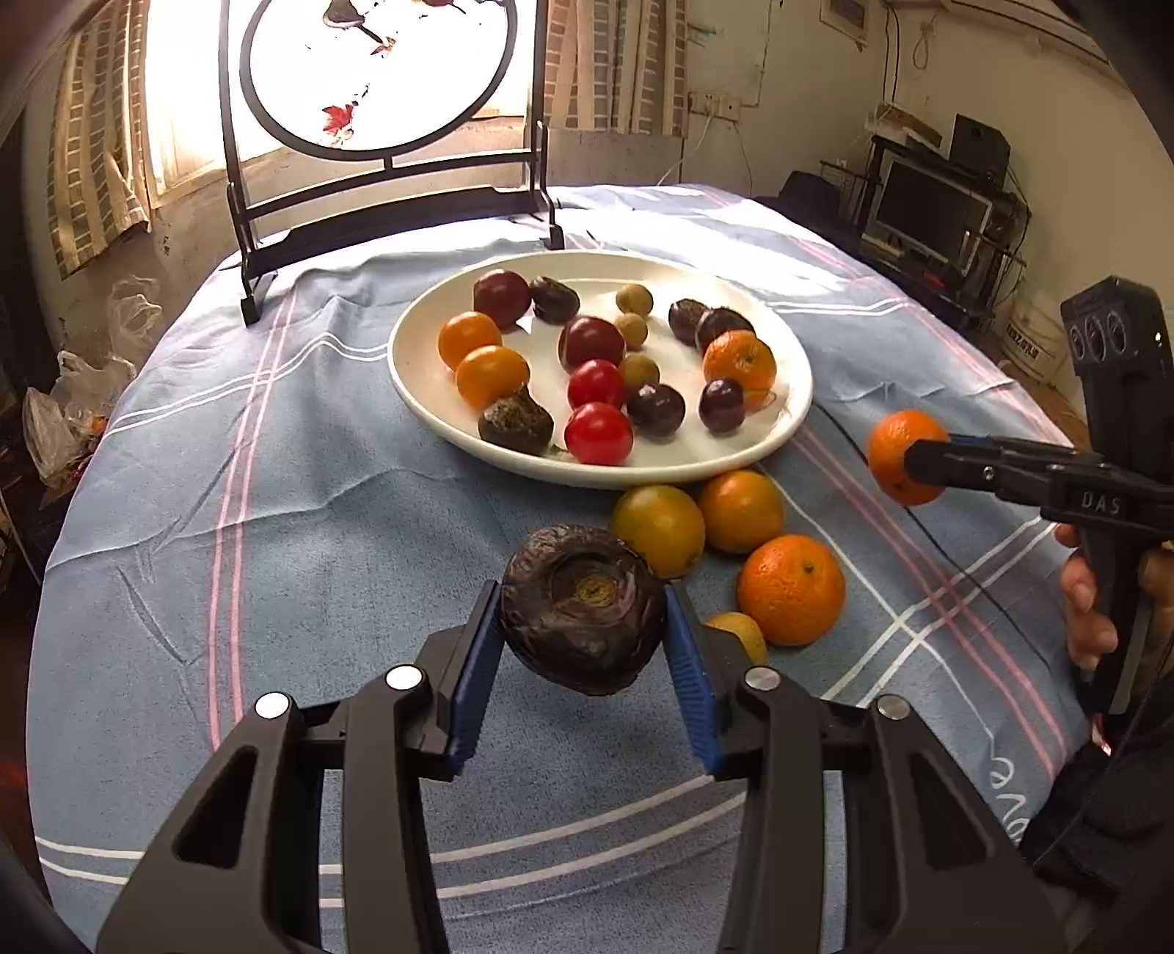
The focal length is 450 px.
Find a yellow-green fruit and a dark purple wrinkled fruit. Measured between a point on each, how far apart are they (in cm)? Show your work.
Yellow-green fruit: pixel (657, 530), depth ≈ 16.3 cm
Dark purple wrinkled fruit: pixel (584, 624), depth ≈ 10.3 cm
Gap across the image ≈ 3.1 cm
Depth gap = 16.3 − 10.3 = 6.0 cm
Distance = √(gap across the image² + depth gap²) = √(3.1² + 6.0²) = 6.8 cm
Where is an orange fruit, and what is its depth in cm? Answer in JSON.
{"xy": [740, 509], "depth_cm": 17.4}
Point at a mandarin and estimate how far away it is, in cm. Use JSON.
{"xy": [792, 590], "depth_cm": 14.8}
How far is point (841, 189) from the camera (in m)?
1.139
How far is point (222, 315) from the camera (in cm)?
34.3
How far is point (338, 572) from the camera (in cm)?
17.6
